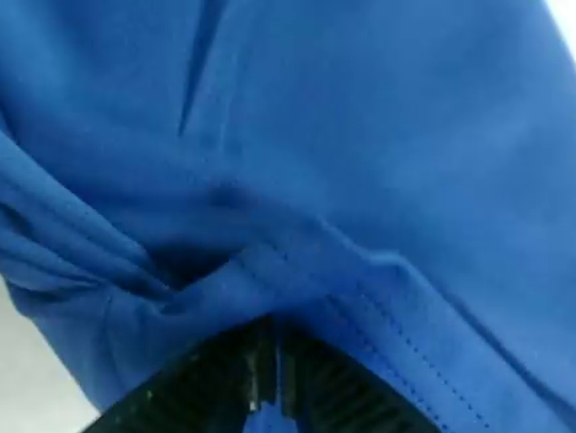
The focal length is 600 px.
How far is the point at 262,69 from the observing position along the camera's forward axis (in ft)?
0.413

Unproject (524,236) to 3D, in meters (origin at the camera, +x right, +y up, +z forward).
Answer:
(0.053, -0.004, 0.133)

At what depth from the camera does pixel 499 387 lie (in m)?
0.137

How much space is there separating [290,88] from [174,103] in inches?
0.94

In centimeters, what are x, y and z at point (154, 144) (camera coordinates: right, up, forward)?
(-2.7, 1.5, 12.4)

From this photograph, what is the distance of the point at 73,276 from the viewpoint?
12.7cm

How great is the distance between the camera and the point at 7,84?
4.83 inches

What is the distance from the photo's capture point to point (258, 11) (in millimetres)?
123

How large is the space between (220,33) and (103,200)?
0.042 metres

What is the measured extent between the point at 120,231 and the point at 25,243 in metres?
0.018

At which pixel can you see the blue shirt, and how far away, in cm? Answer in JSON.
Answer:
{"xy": [306, 132], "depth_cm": 12.7}

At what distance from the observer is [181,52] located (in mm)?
123

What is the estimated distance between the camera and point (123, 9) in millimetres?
123

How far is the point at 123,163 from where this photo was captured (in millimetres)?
124

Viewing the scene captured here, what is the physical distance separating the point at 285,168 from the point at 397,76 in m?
0.030
